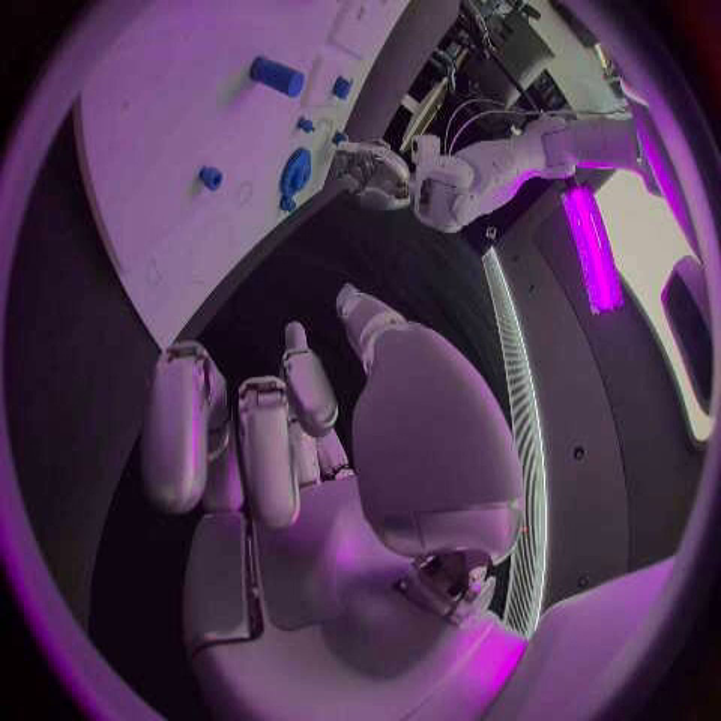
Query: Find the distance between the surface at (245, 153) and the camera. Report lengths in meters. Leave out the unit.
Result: 0.133
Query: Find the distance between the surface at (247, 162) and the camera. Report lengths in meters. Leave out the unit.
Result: 0.144
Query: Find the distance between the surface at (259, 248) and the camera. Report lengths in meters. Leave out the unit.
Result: 0.288
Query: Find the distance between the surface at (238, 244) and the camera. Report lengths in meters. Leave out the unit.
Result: 0.217
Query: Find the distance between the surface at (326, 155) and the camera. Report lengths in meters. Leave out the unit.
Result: 0.289
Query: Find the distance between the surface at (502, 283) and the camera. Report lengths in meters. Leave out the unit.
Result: 1.723
